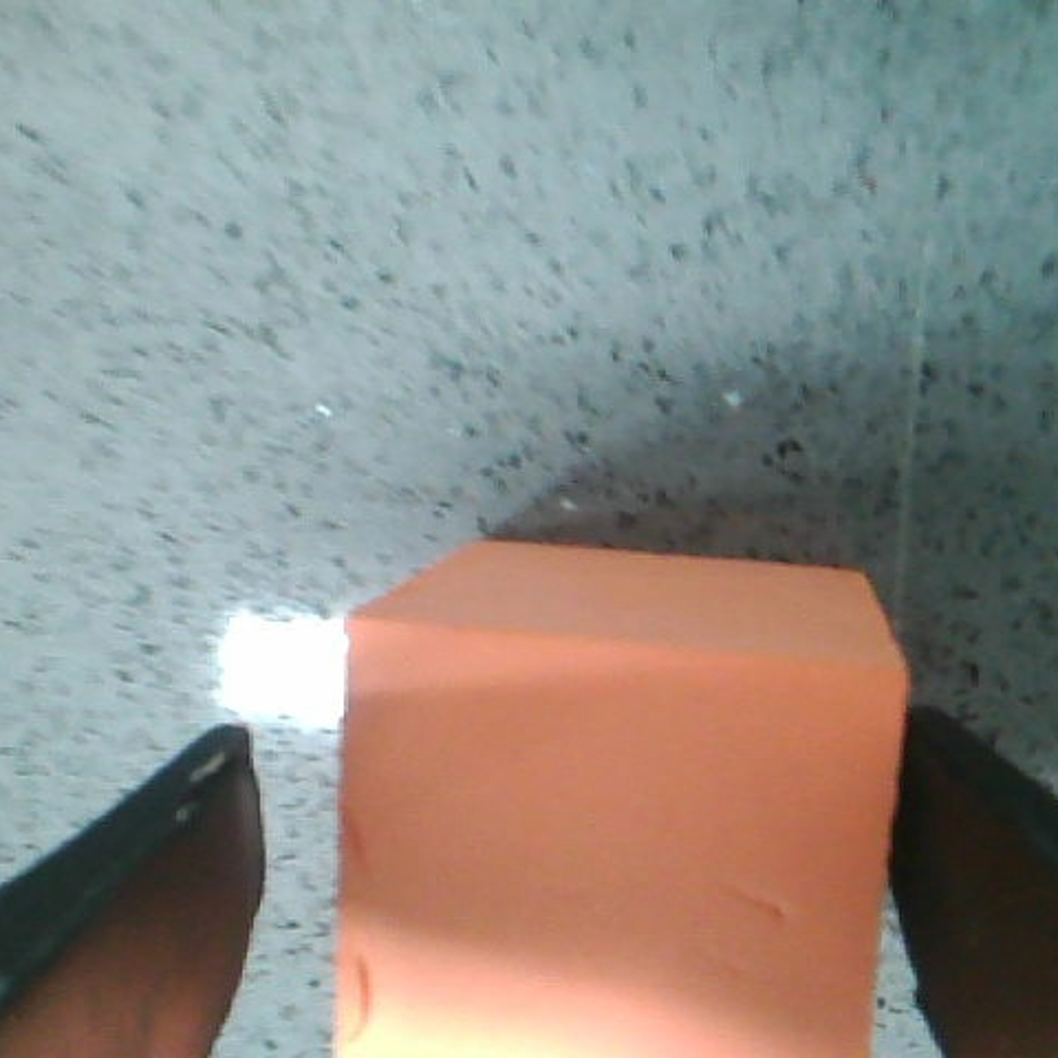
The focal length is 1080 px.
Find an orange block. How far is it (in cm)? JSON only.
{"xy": [618, 759], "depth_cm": 11.4}
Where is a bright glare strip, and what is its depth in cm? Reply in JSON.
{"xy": [281, 660], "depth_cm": 18.6}
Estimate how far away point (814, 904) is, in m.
0.113
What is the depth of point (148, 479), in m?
0.186
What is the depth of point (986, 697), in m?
0.167
